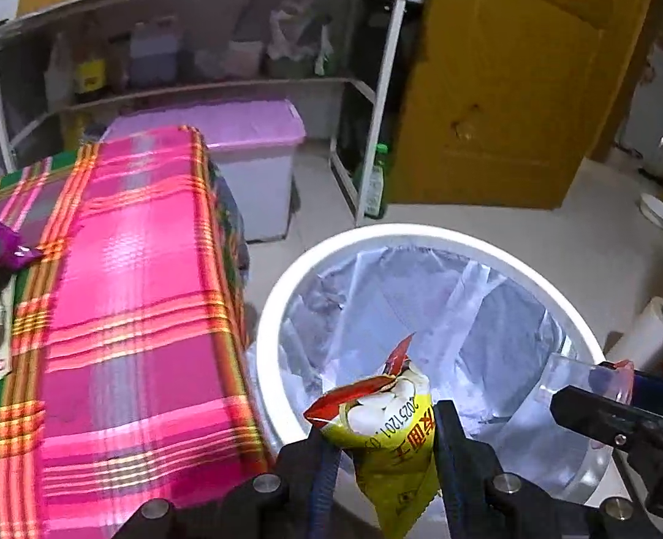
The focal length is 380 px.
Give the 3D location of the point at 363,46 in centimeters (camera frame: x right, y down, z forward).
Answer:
(7.5, -71.5, 105.3)

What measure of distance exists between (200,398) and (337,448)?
79 mm

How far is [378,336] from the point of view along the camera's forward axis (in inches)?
13.16

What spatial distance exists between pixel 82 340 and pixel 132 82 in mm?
1099

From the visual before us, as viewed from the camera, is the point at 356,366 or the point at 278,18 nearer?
the point at 356,366

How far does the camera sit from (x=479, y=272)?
0.305m

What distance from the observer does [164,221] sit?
0.800 feet

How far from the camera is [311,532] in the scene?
6.2 cm

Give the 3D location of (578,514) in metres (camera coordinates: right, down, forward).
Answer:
(0.051, 0.051, 0.054)

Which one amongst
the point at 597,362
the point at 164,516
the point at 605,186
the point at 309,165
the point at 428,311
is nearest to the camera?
the point at 164,516

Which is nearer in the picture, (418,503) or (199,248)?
(418,503)

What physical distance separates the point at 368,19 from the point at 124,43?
0.755m

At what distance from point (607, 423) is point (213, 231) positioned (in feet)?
0.816

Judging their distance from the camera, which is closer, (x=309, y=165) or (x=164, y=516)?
(x=164, y=516)

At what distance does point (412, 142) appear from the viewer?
110.3cm

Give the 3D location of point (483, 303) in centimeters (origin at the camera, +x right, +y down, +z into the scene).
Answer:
(13.4, 2.9, 31.3)

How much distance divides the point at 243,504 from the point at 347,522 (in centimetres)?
10.4

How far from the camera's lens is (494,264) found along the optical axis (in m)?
0.297

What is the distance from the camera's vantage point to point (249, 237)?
102.1 centimetres

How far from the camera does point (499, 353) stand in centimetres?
32.2

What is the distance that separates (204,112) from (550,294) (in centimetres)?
99.0

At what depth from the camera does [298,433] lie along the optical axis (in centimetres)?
16.5

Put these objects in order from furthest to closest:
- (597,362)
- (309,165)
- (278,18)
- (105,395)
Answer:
(309,165), (278,18), (597,362), (105,395)
